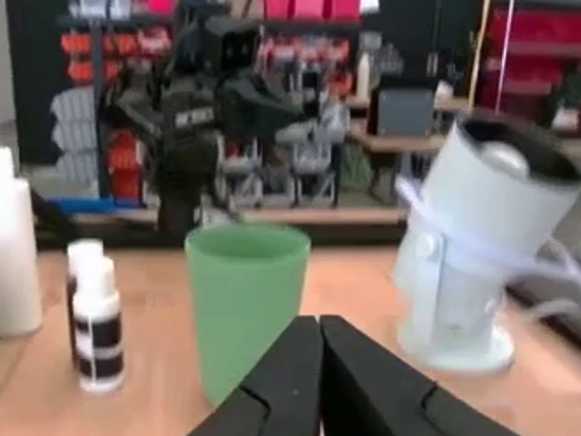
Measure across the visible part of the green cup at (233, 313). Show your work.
Physical size ≈ 7.0 cm
Edges: (195, 318), (298, 306)
Size in the image = √((298 - 195)² + (318 - 306)²) = 104 px
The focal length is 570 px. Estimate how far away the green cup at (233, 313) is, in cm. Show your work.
Depth = focal length · physical size / size in the image = 570 · 7.0 / 104 = 38.4 cm
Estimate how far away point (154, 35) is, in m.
2.242
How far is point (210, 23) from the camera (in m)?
0.586
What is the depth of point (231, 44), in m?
0.567
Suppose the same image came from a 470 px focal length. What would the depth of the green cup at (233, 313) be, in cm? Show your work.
Depth = focal length · physical size / size in the image = 470 · 7.0 / 104 = 31.6 cm
